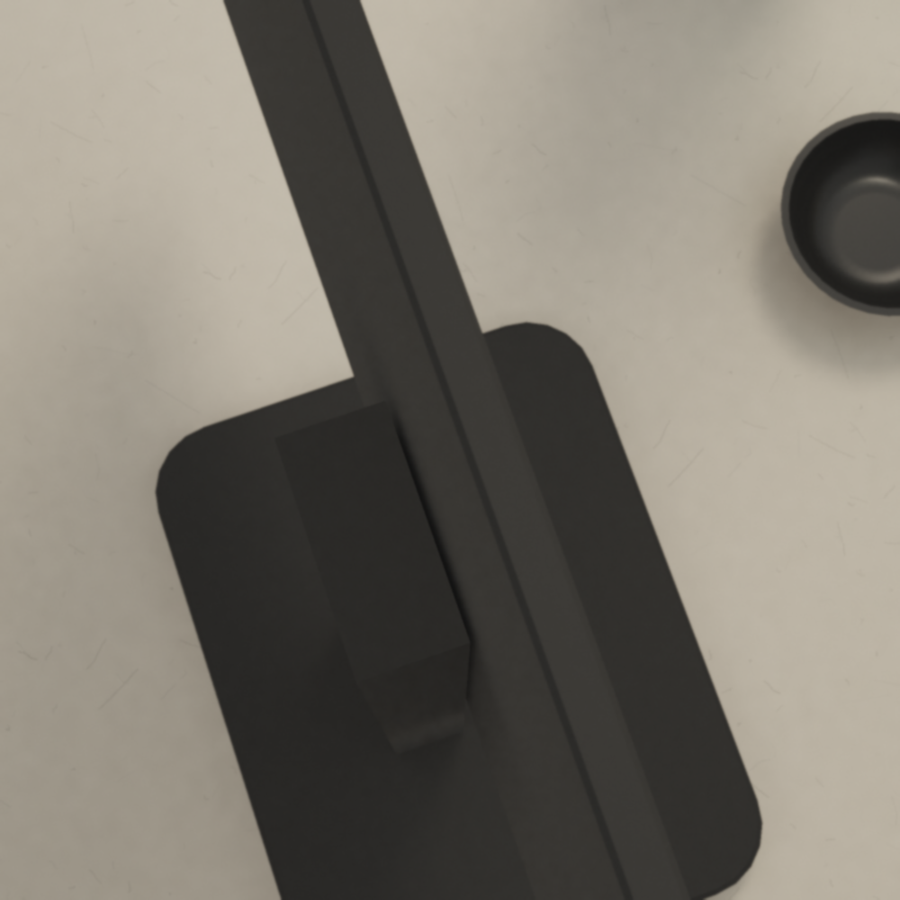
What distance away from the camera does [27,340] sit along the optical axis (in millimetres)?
676

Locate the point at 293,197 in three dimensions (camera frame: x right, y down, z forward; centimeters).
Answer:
(-4.9, -7.9, 55.8)

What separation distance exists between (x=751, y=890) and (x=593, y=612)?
113 mm

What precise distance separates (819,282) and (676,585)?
0.124m

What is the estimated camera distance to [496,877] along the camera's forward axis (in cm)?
62.1

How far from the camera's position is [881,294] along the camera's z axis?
2.202 feet

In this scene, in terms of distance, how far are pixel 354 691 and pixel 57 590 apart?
0.117m

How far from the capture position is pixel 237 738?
0.632 metres

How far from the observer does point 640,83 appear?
2.292ft

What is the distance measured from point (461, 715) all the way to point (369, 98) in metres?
0.334

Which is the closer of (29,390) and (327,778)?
(327,778)

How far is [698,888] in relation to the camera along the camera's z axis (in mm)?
620

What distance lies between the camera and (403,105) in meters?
0.697

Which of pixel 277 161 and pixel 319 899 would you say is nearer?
pixel 319 899

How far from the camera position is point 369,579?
37.2 cm

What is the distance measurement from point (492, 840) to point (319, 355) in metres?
0.191

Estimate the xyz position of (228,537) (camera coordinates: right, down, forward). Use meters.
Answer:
(-0.081, 0.032, 0.648)

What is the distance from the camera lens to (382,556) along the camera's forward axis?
1.225ft

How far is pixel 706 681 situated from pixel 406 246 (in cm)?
41.6

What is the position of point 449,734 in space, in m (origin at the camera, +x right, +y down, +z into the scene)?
(0.000, 0.100, 0.625)

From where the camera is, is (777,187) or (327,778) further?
(777,187)
